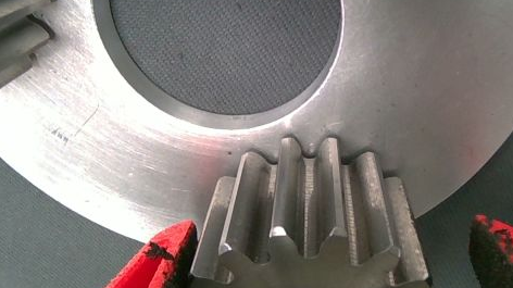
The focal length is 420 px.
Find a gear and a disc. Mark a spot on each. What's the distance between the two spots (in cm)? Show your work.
Gear: at (311, 282), depth ≈ 7.6 cm
Disc: at (435, 59), depth ≈ 8.6 cm
Difference in the image plane ≈ 4.9 cm
Depth difference = 8.6 - 7.6 = 1.0 cm
Distance = √(difference in the image plane² + depth difference²) = √(4.9² + 1.0²) = 5.0 cm
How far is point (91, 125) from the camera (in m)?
0.098
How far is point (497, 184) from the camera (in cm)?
10.7
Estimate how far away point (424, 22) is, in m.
0.083
